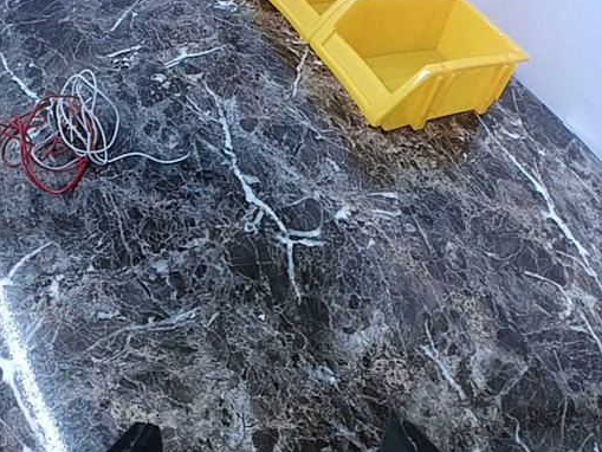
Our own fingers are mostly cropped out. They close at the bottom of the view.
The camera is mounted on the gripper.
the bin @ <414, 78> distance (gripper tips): 280 mm.
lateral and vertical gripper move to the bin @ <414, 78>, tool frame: Right: 109 mm and up: 77 mm.
